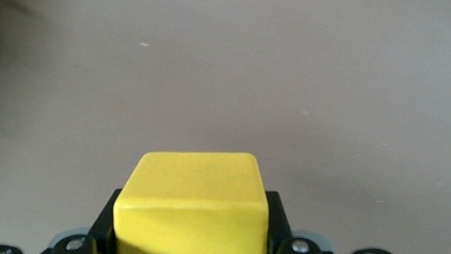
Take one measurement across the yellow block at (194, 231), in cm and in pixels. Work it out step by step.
Physical span ≈ 4.9 cm
Edge pixels: (115, 231), (267, 231)
Apparent span = 267 − 115 = 152 px
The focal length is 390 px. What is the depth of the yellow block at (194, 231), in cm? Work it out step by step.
Distance = focal length × physical span ÷ apparent span = 390 × 4.9 ÷ 152 = 12.6 cm
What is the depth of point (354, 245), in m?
0.514
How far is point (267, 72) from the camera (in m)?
0.491
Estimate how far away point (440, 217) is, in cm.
50.2
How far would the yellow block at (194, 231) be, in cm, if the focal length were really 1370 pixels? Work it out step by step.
Distance = focal length × physical span ÷ apparent span = 1370 × 4.9 ÷ 152 = 44.2 cm
